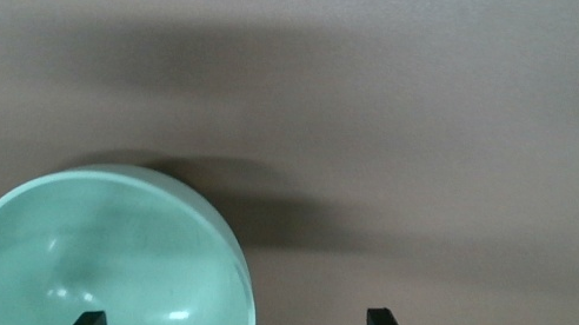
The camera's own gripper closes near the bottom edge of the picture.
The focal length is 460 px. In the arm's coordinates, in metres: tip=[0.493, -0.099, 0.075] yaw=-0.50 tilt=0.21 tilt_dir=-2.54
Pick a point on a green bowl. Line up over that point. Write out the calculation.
Green bowl: at (120, 240)
Going straight down, the gripper lands at: (249, 269)
Error right in the image ~ -0.076 m
Error up in the image ~ -0.014 m, ignoring height (the point only appears above the landing spot because of the viewpoint)
Image right, in the arm's axes = (cos(yaw), sin(yaw)) = (cos(-0.50), sin(-0.50)) = (0.878, -0.479)
Image up, in the arm's axes = (-sin(yaw), cos(yaw)) = (0.479, 0.878)
Move = error right * image right + error up * image up = -0.076 * (0.878, -0.479) + (-0.014) * (0.479, 0.878) = (-0.073, 0.024) m
Goal = tip + move = (0.493, -0.099) + (-0.073, 0.024) = (0.420, -0.075) m
Length of the move = sqrt((-0.073)**2 + 0.024**2) = 0.077 m
Lined up to begin with (within 0.02 m)? 0.077 >= 0.02, so no
